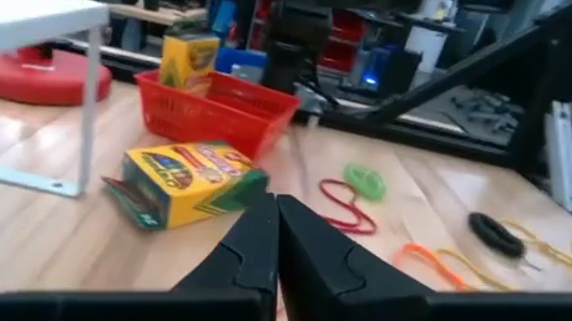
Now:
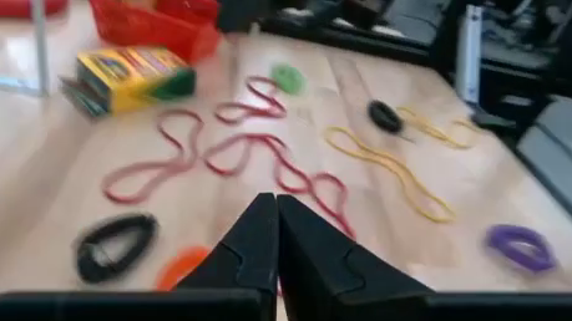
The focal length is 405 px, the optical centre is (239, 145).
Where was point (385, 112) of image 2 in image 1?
[495, 230]
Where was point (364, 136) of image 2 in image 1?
[478, 261]
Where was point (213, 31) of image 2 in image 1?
[284, 125]
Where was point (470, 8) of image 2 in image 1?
[556, 104]
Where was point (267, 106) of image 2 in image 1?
[352, 218]
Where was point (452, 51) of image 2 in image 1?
[540, 152]
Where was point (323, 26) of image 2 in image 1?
[387, 121]
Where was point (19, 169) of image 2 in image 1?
hidden
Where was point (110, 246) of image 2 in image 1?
out of view
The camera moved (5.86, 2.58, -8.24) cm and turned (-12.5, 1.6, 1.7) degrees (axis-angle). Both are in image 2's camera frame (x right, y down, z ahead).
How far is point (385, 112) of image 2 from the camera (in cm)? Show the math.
Match in image 1: (495, 230)
Lens distortion: small
With the camera's turn undone = (495, 230) rotated by (12.5, -1.6, -1.7) degrees = (476, 133)
Parallax in x = 476 - 385 = 91 px
Pixels from centre = 476 - 239 = 237 px
Depth = (focal length * move right - pixels from centre * move ahead) / parallax = (405 * 5.86 - 237 * (-8.24)) / 91 = (2373.3 - (-1952.88)) / 91 = 4326.18 / 91 = 47.5 cm
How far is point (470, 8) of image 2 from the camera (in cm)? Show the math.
Match in image 1: (556, 104)
Lens distortion: small
With the camera's turn undone = (556, 104) rotated by (12.5, -1.6, -1.7) degrees = (551, 3)
Parallax in x = 551 - 470 = 81 px
Pixels from centre = 551 - 239 = 312 px
Depth = (focal length * move right - pixels from centre * move ahead) / parallax = (405 * 5.86 - 312 * (-8.24)) / 81 = (2373.3 - (-2570.88)) / 81 = 4944.18 / 81 = 61.0 cm
